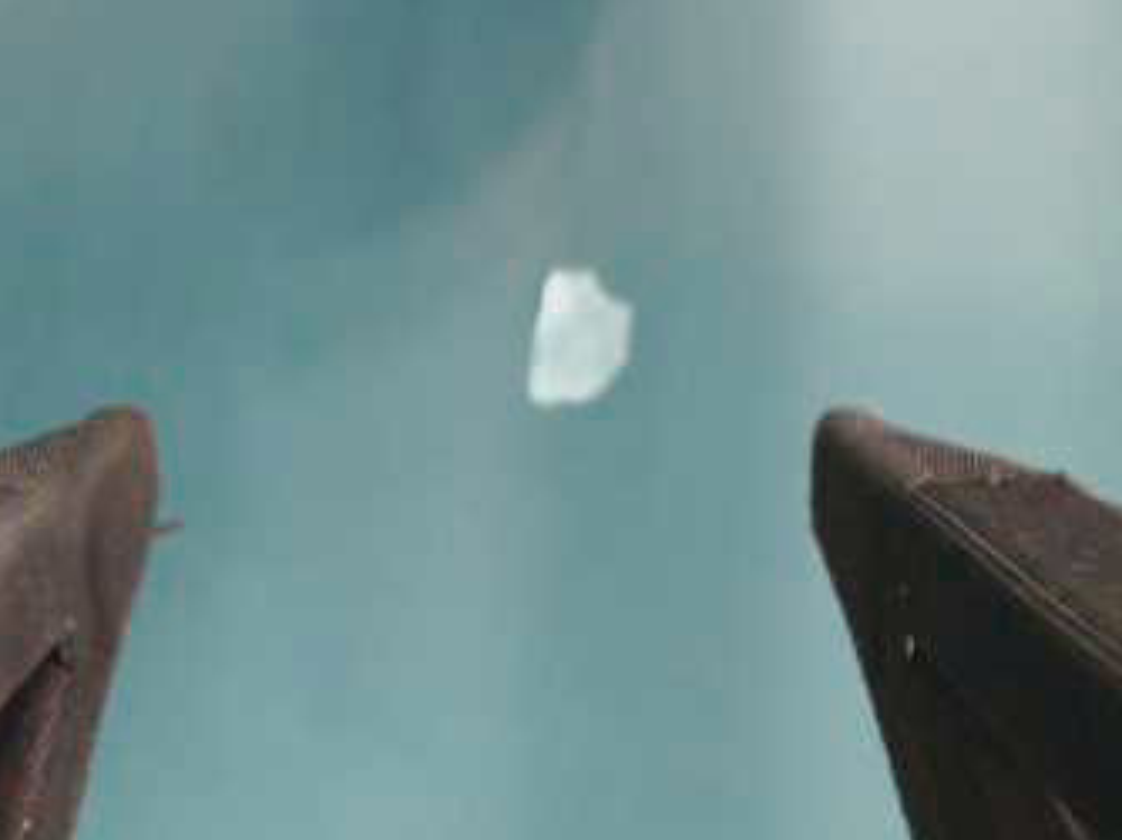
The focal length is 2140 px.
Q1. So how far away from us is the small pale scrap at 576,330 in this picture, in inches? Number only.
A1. 10.8

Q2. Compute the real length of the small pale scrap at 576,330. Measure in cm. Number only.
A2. 1.8

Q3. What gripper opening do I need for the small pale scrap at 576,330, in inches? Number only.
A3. 0.5

